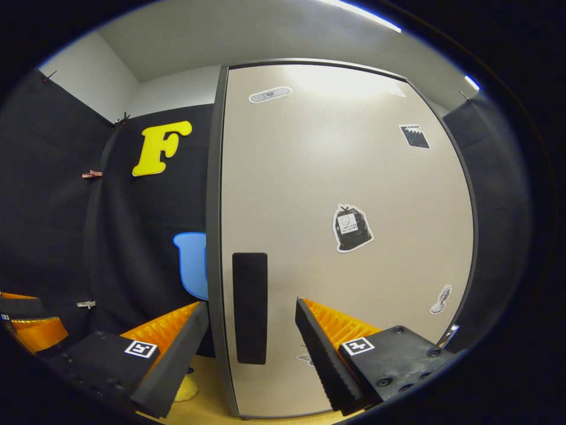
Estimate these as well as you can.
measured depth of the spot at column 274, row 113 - 20 cm
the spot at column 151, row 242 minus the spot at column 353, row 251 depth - 38 cm
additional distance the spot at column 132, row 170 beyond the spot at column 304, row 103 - 40 cm
